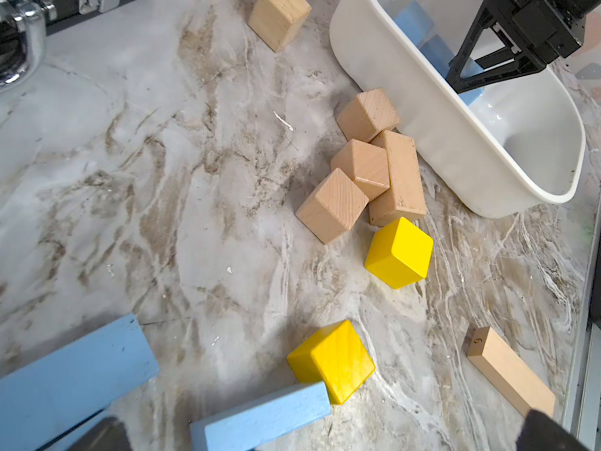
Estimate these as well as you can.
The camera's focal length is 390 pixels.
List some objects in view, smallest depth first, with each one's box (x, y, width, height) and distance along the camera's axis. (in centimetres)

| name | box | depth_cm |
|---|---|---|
| yellow cube | [287, 320, 89, 85] | 20.0 |
| natural wooden block | [296, 169, 72, 75] | 23.4 |
| yellow cube | [365, 217, 69, 72] | 24.6 |
| natural wooden block | [330, 139, 59, 61] | 26.0 |
| natural wooden block | [369, 130, 58, 96] | 26.7 |
| natural wooden block | [467, 327, 89, 89] | 27.6 |
| natural wooden block | [337, 88, 63, 55] | 28.2 |
| blue wooden block | [394, 1, 41, 47] | 35.2 |

